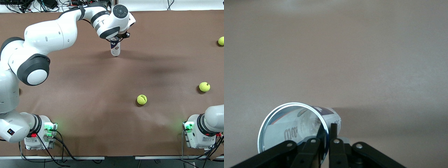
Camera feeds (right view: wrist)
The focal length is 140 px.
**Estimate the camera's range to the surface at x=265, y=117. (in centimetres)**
35.2

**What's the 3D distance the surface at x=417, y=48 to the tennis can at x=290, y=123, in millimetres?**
363

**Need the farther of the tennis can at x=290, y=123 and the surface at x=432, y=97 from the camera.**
surface at x=432, y=97

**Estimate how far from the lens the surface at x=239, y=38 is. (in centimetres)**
40.1

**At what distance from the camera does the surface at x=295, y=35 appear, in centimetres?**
39.0

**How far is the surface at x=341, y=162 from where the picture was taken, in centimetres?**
8.8

